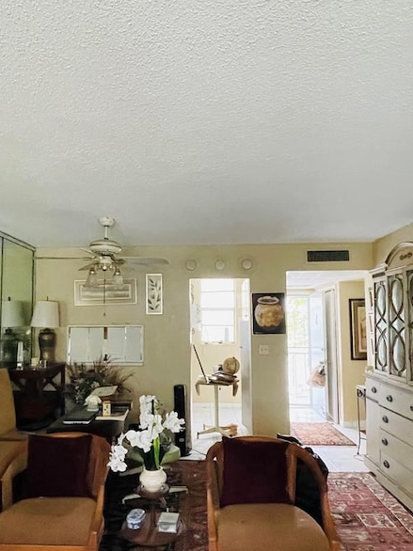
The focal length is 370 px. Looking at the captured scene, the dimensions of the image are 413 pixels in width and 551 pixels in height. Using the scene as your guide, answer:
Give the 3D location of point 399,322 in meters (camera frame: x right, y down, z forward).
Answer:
(1.83, 0.47, 3.66)

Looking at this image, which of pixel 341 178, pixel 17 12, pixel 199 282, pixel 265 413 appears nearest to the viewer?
pixel 17 12

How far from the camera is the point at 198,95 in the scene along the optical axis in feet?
5.50

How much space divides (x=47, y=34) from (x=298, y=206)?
2546 mm

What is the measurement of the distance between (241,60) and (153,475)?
229 centimetres

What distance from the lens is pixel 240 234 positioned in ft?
14.5

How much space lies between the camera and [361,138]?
7.08 feet

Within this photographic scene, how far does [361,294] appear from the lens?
19.8ft

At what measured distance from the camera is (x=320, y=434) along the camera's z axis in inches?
213

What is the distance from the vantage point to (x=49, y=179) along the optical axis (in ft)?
8.38

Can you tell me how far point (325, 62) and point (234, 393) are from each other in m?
5.07

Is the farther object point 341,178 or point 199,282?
point 199,282

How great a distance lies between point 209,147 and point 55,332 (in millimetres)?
3632

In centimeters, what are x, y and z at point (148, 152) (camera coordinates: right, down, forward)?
(-36, -72, 221)

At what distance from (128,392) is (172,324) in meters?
1.07

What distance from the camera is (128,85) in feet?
5.14

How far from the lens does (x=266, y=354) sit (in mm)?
4832

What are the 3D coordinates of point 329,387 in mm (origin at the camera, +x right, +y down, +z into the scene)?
(2077, 1938, 6334)

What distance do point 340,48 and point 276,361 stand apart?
3.93m

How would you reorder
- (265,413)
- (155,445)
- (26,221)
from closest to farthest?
(155,445), (26,221), (265,413)

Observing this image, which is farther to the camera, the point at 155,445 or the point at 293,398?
the point at 293,398

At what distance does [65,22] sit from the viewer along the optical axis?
48.2 inches

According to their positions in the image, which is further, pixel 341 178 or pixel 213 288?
pixel 213 288
